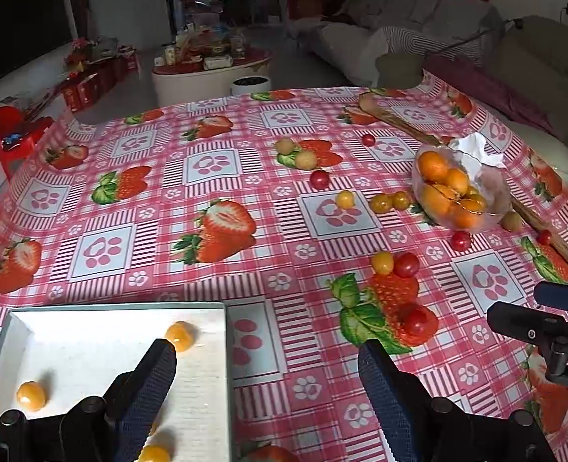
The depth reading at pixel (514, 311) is 0.134 m.
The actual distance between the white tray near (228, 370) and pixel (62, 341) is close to 0.162 m.
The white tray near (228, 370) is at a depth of 0.170 m.
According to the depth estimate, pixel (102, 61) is 2.633 m from the camera.
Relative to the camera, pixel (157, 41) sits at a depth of 3.783 m.
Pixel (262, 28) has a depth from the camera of 3.943 m.
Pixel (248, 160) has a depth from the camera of 0.393 m.
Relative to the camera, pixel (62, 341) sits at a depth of 0.201 m.
